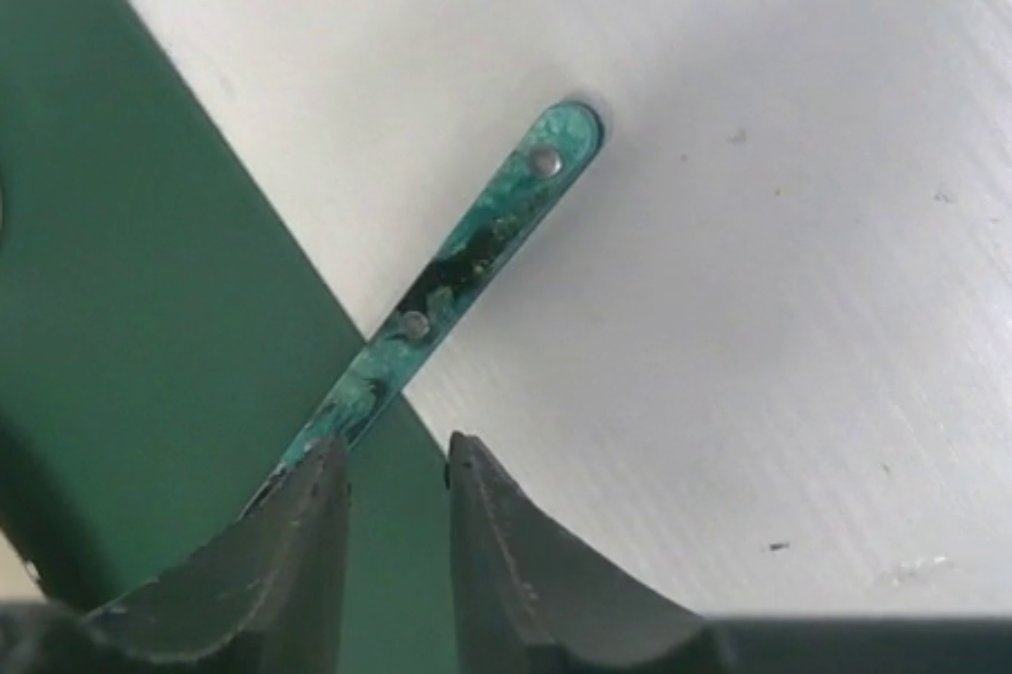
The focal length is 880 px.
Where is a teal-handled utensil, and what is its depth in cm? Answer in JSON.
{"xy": [560, 146], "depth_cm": 16.4}
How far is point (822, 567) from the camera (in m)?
0.175
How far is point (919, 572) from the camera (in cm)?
16.6
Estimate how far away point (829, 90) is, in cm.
14.6
